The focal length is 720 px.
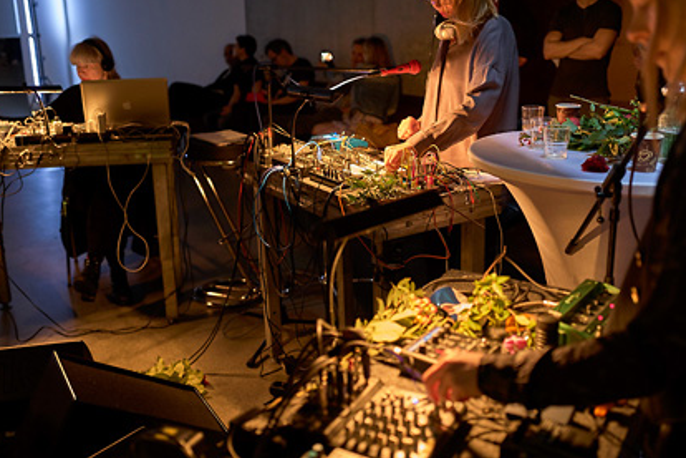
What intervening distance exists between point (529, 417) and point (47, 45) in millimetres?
12757

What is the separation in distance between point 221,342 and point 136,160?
0.96 meters

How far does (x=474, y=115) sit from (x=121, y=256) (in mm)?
2142

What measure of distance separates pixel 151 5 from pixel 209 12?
1.32 m

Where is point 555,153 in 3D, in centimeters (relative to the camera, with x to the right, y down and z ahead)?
(75, -26, 250)

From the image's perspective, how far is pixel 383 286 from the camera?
219cm

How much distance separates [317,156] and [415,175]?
49 centimetres

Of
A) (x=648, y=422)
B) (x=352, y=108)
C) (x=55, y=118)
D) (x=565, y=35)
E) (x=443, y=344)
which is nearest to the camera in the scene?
(x=648, y=422)

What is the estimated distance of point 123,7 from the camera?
10046mm

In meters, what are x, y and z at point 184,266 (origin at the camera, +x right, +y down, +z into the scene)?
(-0.95, 0.22, 4.43)

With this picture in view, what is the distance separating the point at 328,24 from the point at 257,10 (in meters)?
1.14

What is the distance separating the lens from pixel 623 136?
2468 millimetres

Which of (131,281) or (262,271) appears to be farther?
(131,281)

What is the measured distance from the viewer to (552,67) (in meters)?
5.83

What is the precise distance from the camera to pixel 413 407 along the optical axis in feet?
4.06

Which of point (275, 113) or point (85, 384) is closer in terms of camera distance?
point (85, 384)

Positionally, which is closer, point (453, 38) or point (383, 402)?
point (383, 402)

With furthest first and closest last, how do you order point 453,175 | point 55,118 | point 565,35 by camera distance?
point 565,35
point 55,118
point 453,175

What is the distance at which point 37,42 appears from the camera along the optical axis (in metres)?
12.0

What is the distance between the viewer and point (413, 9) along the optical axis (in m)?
6.32

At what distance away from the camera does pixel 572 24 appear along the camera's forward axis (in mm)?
4480

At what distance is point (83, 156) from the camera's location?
3.47 m

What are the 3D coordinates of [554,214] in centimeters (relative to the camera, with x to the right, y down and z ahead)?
(73, -5, 245)
